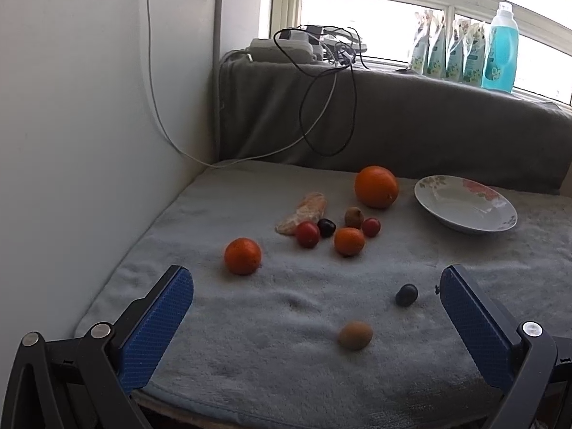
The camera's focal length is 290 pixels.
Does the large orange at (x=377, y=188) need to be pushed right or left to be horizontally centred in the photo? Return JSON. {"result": "left"}
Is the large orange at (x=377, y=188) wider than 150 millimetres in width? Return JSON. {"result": false}
